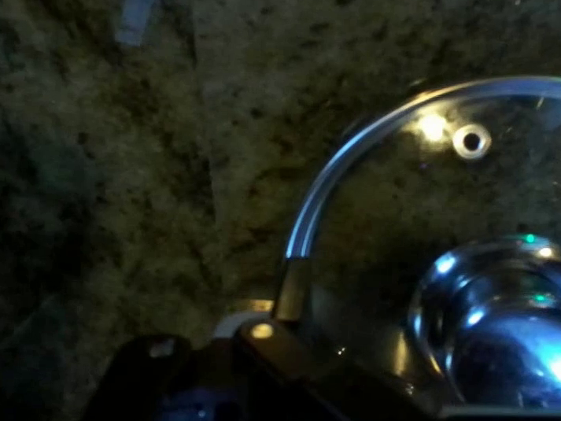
Comparing how far the spot at (205, 236) and the spot at (272, 31) are from the camera, the nearer is the spot at (272, 31).
Along the camera's viewing axis, the spot at (348, 1) is 0.176 metres out.
Looking through the camera, the spot at (417, 296) is about 0.183 metres away.
Judging by eye, the spot at (455, 93) is 0.175 metres from the camera.
The distance separating the spot at (455, 93) and the spot at (205, 236) is roughly 0.101 metres.
The distance from the camera to the spot at (362, 118) is 0.188 metres.
